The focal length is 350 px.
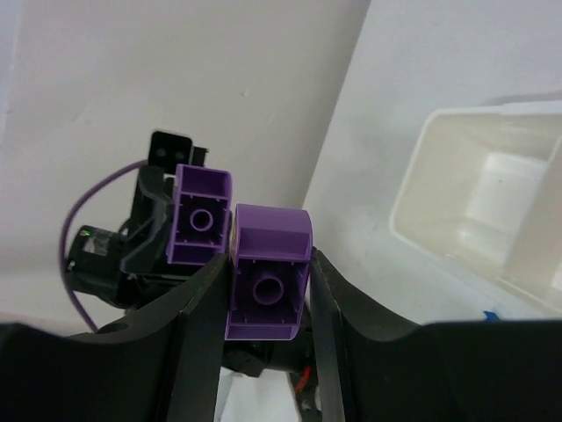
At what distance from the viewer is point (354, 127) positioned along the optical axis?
534mm

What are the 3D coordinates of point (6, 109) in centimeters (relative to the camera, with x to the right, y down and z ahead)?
(-46.9, -17.6, 58.2)

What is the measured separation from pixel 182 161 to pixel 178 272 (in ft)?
0.416

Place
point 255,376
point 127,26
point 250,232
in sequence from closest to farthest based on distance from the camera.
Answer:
point 250,232, point 255,376, point 127,26

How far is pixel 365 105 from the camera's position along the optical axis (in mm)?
516

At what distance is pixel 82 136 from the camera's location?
0.621m

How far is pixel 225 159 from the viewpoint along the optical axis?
2.305 ft

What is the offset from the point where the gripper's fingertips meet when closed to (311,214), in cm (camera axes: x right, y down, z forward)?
(5.7, -1.7, 47.7)

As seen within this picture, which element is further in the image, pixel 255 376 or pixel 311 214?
pixel 311 214

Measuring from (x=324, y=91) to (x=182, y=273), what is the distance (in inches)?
21.30

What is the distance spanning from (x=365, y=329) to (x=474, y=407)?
4.0cm

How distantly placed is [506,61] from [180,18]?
0.543 m

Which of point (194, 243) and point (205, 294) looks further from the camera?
point (194, 243)

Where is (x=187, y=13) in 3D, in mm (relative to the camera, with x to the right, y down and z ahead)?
(-170, -356, 613)

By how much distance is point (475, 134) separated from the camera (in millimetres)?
254

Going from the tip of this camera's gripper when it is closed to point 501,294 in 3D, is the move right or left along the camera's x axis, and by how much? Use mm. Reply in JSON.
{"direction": "right", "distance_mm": 109}

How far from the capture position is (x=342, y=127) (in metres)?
0.579

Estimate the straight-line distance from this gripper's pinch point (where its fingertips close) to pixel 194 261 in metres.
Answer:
0.089

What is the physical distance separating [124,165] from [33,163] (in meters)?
0.149

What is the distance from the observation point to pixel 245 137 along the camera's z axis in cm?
69.8

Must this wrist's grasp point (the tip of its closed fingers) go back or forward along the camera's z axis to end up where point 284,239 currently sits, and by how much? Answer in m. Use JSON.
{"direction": "back", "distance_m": 0.019}

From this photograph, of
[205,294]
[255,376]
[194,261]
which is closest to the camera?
[205,294]

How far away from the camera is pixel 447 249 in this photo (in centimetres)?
27.6

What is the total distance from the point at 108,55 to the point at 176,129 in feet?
0.544

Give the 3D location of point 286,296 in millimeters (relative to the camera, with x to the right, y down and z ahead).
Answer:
(2, 34, 144)

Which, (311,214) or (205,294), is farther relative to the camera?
(311,214)

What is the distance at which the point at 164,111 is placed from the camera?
648mm
